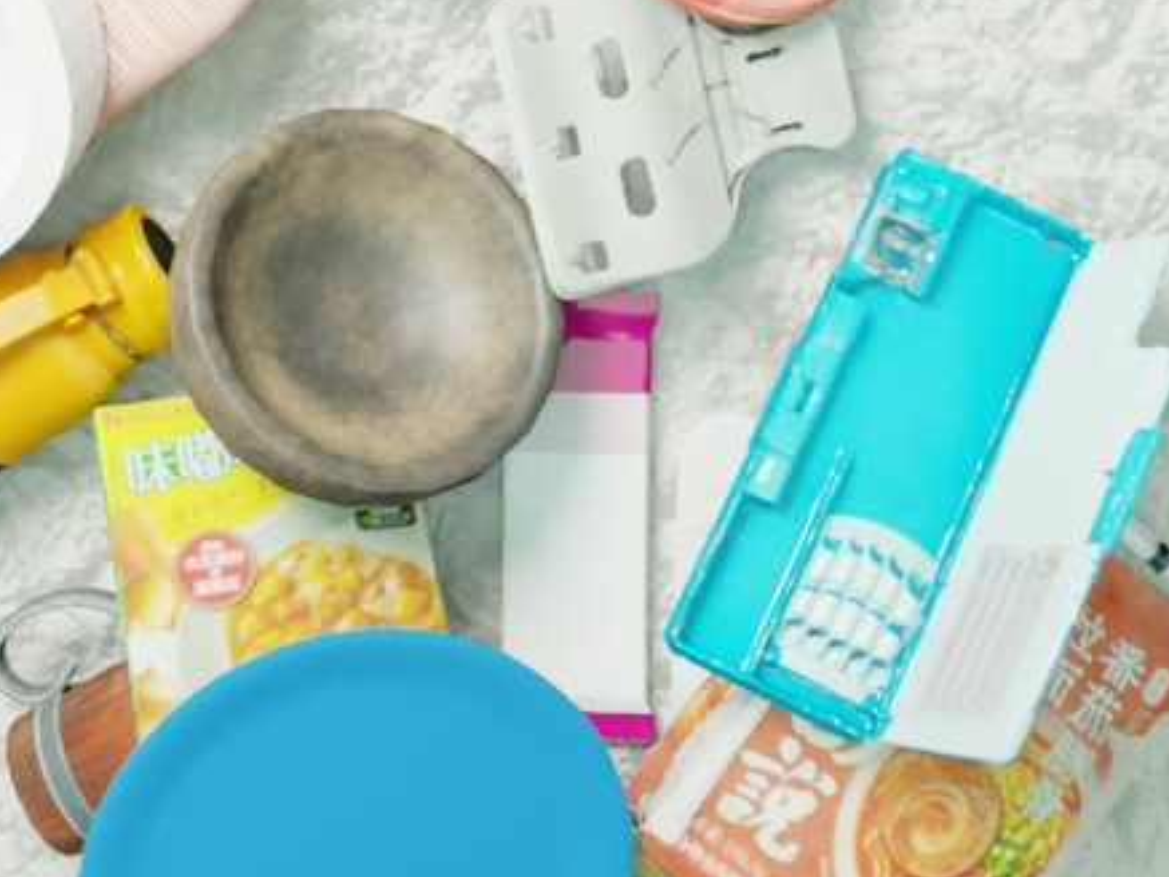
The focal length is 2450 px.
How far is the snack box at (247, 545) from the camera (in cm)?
101.2
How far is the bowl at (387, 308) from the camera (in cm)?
99.6
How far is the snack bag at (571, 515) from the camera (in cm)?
105.2
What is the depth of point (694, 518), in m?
1.042
